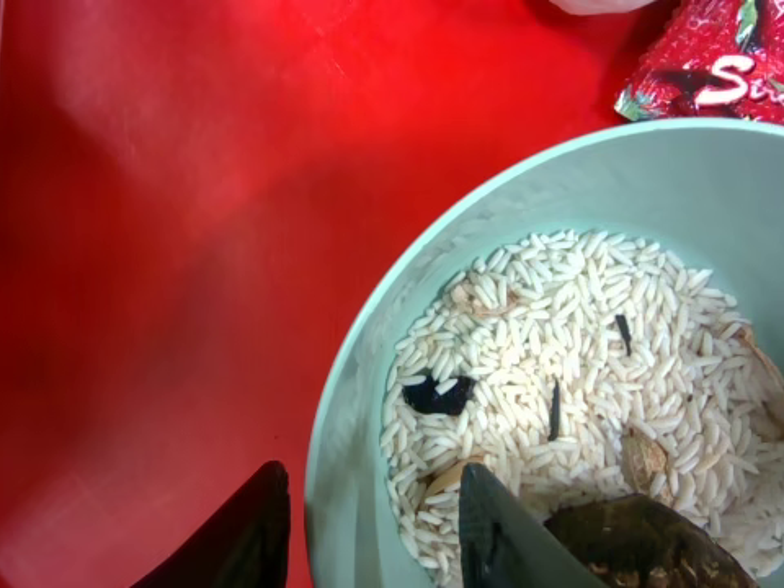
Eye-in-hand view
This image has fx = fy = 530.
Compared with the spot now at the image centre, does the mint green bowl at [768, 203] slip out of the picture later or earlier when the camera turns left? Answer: earlier
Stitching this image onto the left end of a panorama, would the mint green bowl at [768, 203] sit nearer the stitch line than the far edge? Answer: yes
